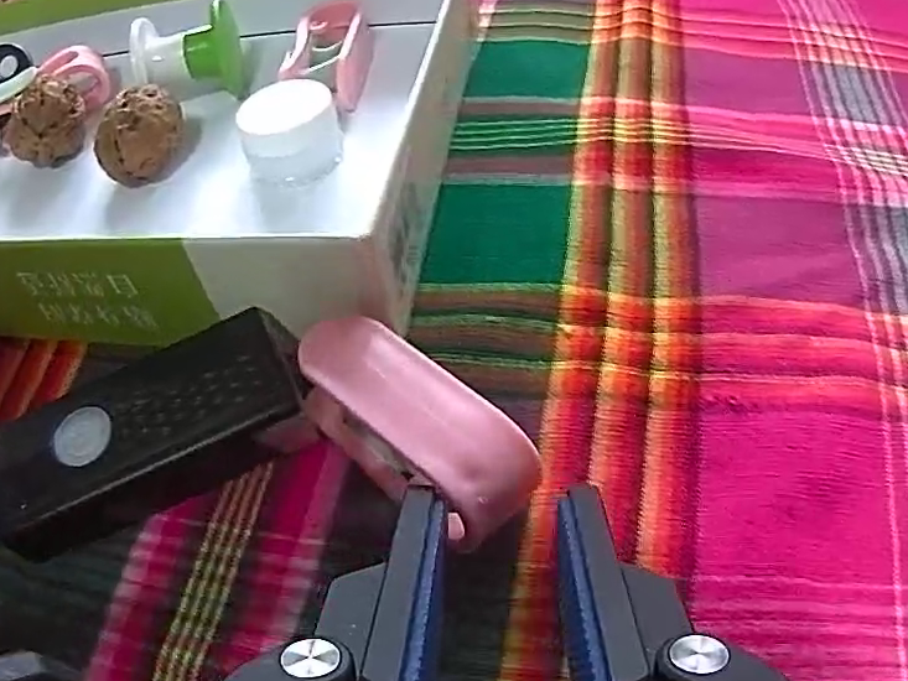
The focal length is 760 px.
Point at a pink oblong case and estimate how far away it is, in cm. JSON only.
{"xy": [420, 409], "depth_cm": 12.7}
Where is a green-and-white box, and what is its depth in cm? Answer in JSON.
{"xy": [65, 282], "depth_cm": 14.9}
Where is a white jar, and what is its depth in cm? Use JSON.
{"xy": [289, 134], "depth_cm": 18.7}
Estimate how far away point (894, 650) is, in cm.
10.9
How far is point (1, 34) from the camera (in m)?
0.258
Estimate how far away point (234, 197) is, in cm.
19.8
